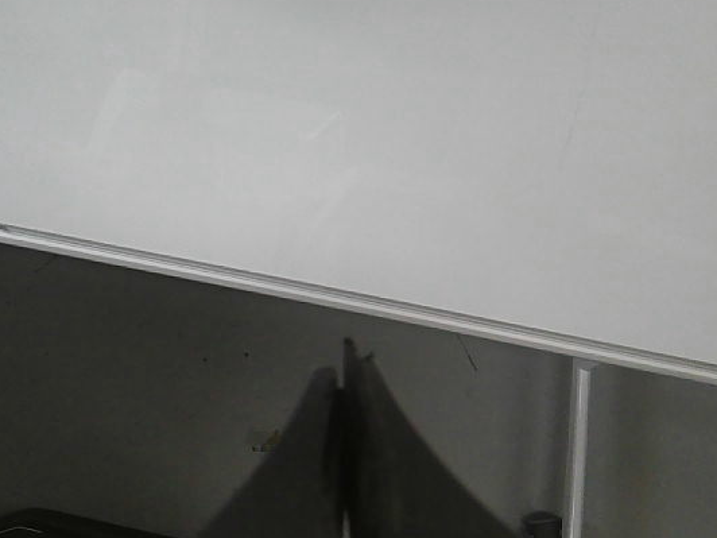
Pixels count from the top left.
Taking depth into account, what's the distance between pixel 68,459 and the whiteboard seen at 380,103? Tell me briefly. The vector from pixel 68,459 to the whiteboard seen at 380,103 has a length of 93.8 cm.
Taking depth into account, what's the distance between pixel 59,449 and pixel 259,82? Tell me briefly. The vector from pixel 59,449 to pixel 259,82 has a length of 91.4 cm.
Taking depth into account, what's the distance between pixel 650,2 and pixel 69,16? Tell me briefly. The vector from pixel 650,2 to pixel 69,16 has a length of 29.1 cm.
Taking depth into account, what's the distance between pixel 657,219 and pixel 600,105? Tell me briefly. The vector from pixel 657,219 to pixel 600,105 has a length of 8.3 cm.
